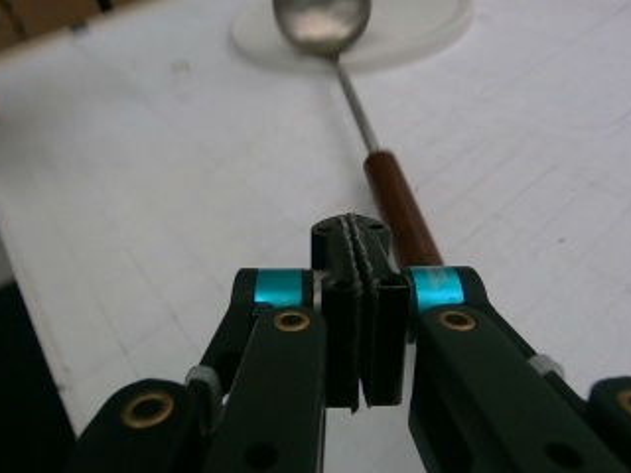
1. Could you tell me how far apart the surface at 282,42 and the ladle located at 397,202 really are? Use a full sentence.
The straight-line distance between the surface at 282,42 and the ladle located at 397,202 is 21.3 cm.
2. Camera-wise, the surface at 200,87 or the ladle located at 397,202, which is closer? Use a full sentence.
Between the surface at 200,87 and the ladle located at 397,202, the one that comes first in depth is the ladle located at 397,202.
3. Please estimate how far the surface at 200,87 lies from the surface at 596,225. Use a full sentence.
The distance separating the surface at 200,87 and the surface at 596,225 is roughly 27.7 cm.
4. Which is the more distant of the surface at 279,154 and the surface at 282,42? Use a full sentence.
Between the surface at 279,154 and the surface at 282,42, the greater distance from the camera belongs to the surface at 282,42.
